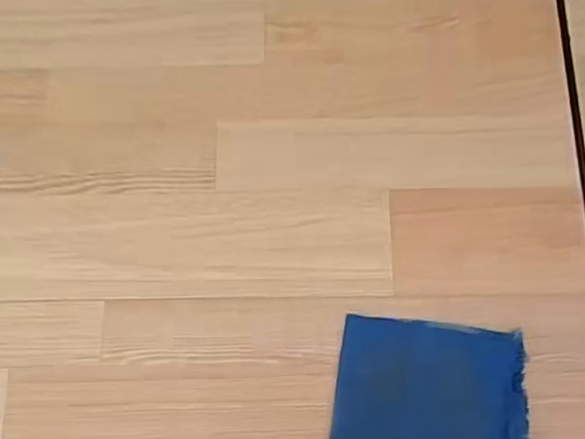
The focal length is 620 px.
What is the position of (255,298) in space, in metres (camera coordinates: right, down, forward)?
(-0.031, 0.068, 0.528)

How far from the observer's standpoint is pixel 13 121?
1.932 ft

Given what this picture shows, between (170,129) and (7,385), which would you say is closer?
(7,385)

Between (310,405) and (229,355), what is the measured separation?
79 millimetres

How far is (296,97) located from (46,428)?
0.365 m

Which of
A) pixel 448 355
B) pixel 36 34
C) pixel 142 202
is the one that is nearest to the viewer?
pixel 448 355

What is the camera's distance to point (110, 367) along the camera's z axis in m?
0.513

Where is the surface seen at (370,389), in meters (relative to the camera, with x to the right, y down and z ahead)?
(0.063, 0.137, 0.490)

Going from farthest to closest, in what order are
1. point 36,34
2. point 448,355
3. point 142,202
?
point 36,34 > point 142,202 > point 448,355

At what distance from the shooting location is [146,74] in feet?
1.998

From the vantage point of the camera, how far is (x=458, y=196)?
569 mm

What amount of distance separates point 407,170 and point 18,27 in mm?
396

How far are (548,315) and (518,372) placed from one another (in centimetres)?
6.2

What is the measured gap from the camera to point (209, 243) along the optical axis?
1.786 feet

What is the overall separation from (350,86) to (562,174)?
0.210m

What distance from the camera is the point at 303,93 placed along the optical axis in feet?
1.983

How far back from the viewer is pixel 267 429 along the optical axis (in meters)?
0.491

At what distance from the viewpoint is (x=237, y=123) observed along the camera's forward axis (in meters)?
0.588

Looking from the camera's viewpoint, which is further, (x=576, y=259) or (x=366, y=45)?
(x=366, y=45)

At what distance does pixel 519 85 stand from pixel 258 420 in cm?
38.5

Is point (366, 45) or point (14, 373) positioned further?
point (366, 45)

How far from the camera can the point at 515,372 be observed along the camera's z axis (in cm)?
49.2

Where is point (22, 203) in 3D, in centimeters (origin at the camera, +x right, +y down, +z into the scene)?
(-23.8, -1.3, 55.8)
